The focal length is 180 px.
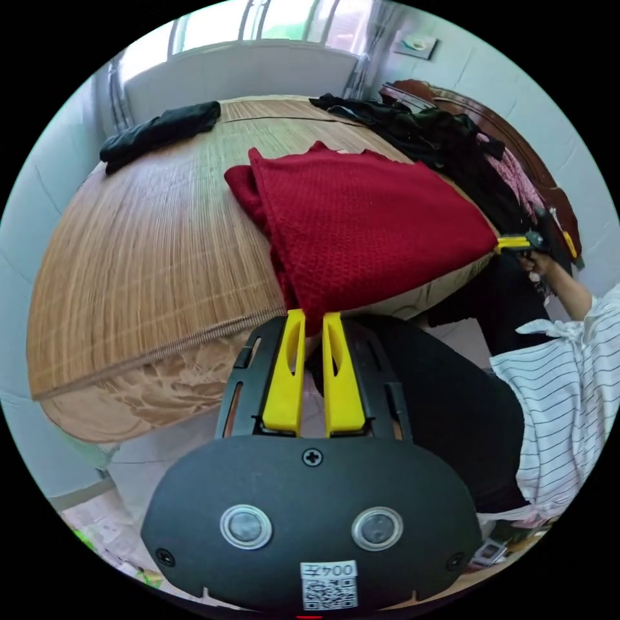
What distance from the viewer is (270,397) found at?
0.231 ft

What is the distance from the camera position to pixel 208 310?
0.715 ft

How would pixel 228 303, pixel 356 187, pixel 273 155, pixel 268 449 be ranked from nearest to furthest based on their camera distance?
pixel 268 449, pixel 228 303, pixel 356 187, pixel 273 155

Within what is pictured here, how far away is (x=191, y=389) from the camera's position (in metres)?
0.232

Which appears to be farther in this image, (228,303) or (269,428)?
(228,303)

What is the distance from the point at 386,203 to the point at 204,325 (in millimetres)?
370

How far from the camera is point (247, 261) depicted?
0.837 feet

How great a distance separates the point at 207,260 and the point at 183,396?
221mm

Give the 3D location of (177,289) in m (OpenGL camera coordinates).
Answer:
(-0.198, 0.037, -0.220)

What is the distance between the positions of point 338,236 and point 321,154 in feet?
1.045

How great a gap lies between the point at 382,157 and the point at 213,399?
0.790 meters

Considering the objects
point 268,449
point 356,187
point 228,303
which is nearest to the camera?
point 268,449

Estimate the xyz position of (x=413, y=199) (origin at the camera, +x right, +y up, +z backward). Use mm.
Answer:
(223, 257, -326)

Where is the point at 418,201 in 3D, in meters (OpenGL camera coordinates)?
(0.241, 0.258, -0.330)

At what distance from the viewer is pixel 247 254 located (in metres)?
0.260

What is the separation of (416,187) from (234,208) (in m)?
0.442

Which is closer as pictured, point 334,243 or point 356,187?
point 334,243

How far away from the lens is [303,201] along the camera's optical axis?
248mm

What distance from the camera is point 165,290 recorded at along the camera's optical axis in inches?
8.45

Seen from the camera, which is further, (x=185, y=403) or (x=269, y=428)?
(x=185, y=403)

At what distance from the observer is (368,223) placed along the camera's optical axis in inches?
10.39

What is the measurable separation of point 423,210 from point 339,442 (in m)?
0.451

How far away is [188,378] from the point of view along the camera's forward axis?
216 millimetres
